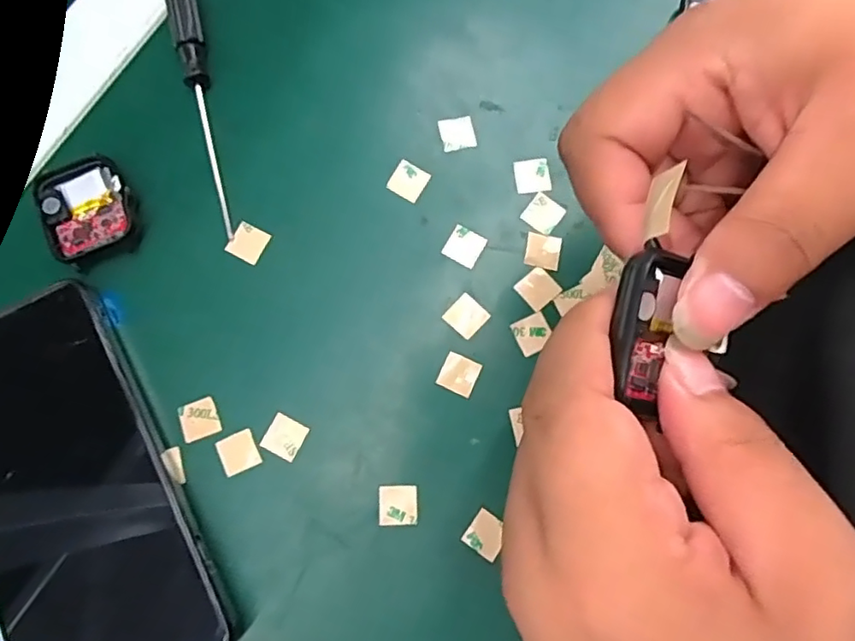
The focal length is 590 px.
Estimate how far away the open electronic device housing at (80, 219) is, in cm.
25.7
